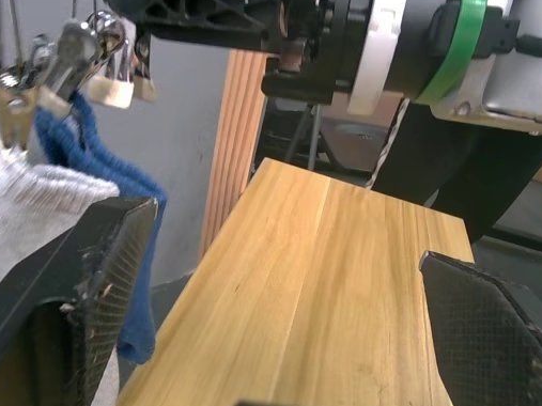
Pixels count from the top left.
### Please determine how far apart the point at x=172, y=341 and the point at x=135, y=264 are. (in inches) Digits only.
11.1

### What's the depth of the point at x=135, y=264 in this frame in inches? Digits only.
3.3

### Tell me how far it is between the point at x=430, y=395 and the point at x=169, y=9. (in inches) Digits only.
12.5

